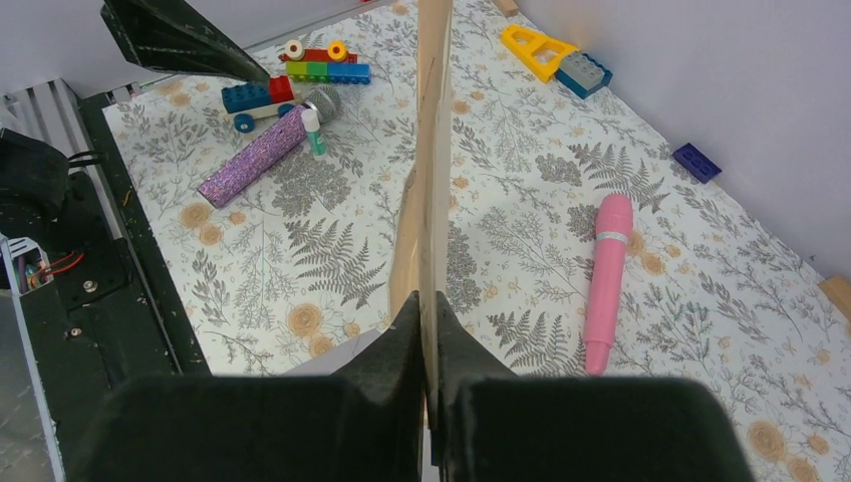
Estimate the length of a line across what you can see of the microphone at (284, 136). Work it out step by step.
Actual size ≈ 23.2 cm
Edges: (209, 200), (336, 92)
Size in pixels = √((336 − 209)² + (200 − 92)²) = 167 px
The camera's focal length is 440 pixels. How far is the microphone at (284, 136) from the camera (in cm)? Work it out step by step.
Distance from the camera = focal length × actual size / size in pixels = 440 × 23.2 / 167 = 61.1 cm
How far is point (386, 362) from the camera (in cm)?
8.5
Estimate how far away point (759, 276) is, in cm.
55.5
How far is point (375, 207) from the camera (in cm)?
58.3
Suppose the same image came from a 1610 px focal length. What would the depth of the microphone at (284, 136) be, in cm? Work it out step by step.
Distance from the camera = focal length × actual size / size in pixels = 1610 × 23.2 / 167 = 223.7 cm
